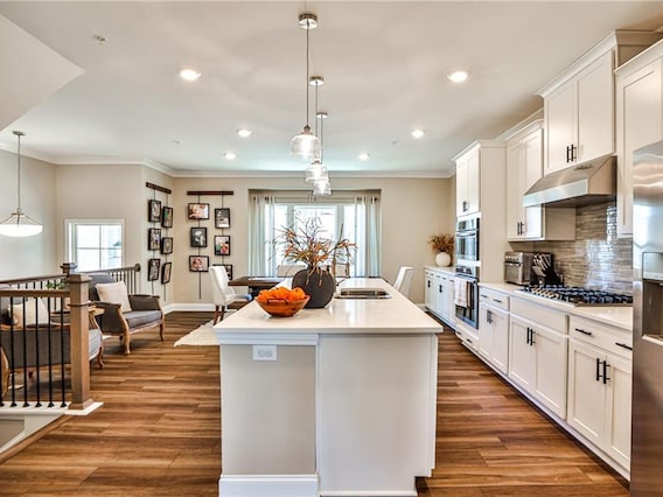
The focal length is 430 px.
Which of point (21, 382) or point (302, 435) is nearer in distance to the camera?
point (302, 435)

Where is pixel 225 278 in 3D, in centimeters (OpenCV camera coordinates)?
(-167, 47, 668)

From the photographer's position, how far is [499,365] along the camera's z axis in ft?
13.2

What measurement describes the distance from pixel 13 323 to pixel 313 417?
9.88ft

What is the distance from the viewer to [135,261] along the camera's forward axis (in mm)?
6771

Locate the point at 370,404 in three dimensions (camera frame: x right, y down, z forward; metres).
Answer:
(0.19, 0.78, 2.14)

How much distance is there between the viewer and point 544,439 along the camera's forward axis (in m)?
2.86

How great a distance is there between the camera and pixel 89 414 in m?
3.22

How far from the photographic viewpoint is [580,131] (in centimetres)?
319

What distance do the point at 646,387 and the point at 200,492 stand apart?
2.18 m

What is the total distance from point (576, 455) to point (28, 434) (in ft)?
12.8

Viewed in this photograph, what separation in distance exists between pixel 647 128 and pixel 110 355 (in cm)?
543

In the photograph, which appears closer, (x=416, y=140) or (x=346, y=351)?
(x=346, y=351)

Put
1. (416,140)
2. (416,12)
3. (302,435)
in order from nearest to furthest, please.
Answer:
(302,435) < (416,12) < (416,140)

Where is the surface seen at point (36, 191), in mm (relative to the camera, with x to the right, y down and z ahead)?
(-4433, -851, 6316)

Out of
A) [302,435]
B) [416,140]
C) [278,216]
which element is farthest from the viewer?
[278,216]

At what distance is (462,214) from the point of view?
217 inches

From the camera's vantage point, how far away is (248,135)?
533 cm

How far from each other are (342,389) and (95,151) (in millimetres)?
5882

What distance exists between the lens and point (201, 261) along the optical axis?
26.3 feet

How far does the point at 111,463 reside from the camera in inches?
98.3

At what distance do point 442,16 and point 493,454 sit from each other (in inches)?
105

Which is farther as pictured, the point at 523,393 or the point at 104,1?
the point at 523,393
